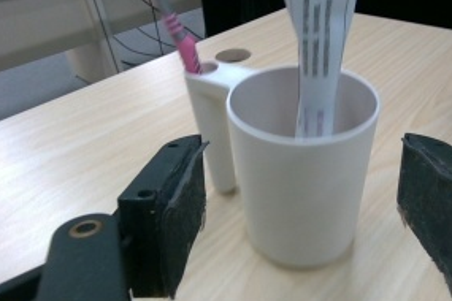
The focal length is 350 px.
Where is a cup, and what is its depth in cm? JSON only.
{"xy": [300, 175], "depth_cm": 15.0}
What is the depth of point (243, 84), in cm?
18.8
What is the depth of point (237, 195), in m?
0.25
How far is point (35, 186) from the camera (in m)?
0.27
